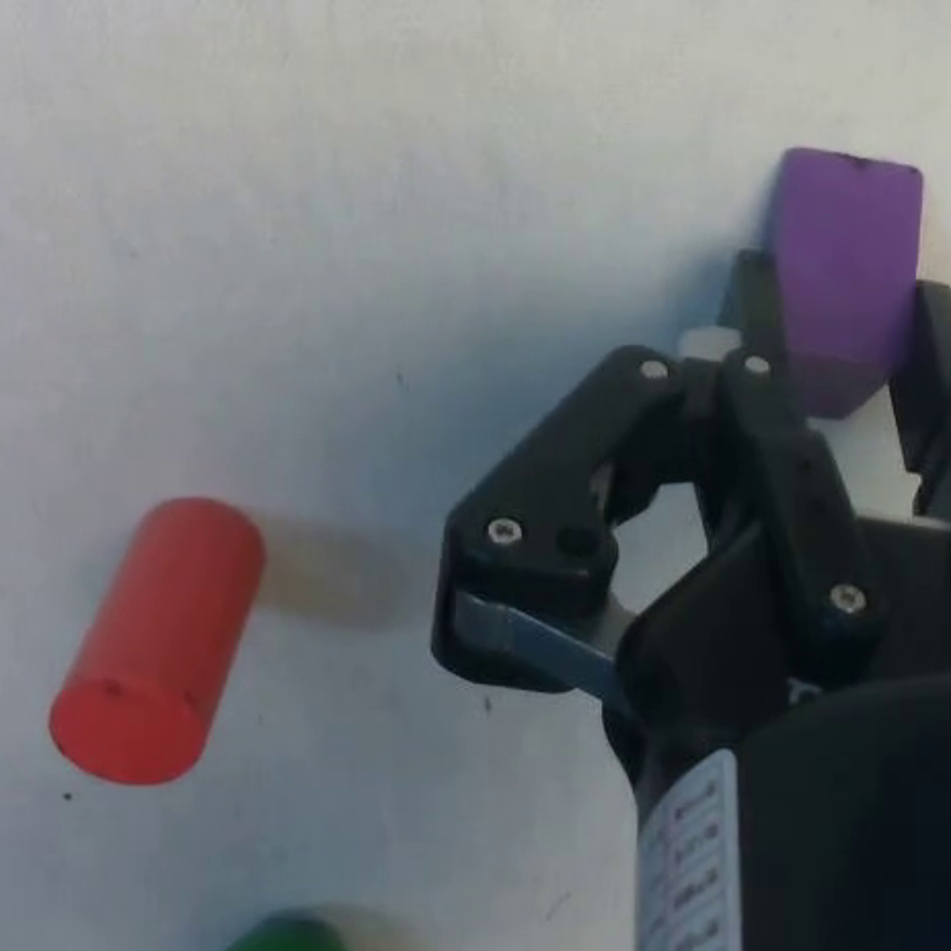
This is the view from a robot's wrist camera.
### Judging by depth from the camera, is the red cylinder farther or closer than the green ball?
closer

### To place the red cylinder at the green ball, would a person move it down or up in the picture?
down

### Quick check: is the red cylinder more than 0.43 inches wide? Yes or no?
yes

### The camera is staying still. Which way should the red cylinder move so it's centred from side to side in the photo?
right

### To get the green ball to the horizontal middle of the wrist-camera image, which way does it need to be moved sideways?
right

